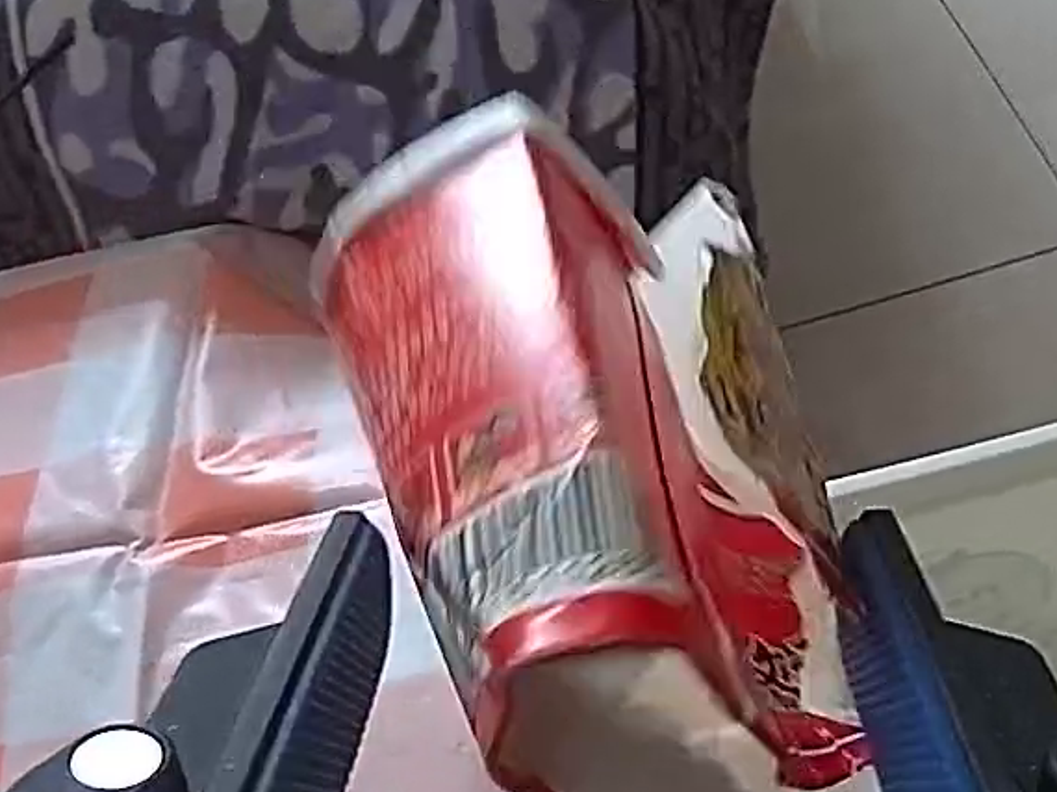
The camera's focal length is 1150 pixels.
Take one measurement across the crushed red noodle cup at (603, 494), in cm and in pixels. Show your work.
Real size ≈ 4.4 cm
Edges: (408, 560), (801, 429)
Apparent size = √((801 − 408)² + (560 − 429)²) = 414 px
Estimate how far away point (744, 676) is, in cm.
9.6
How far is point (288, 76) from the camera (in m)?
0.463
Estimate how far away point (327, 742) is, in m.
0.089
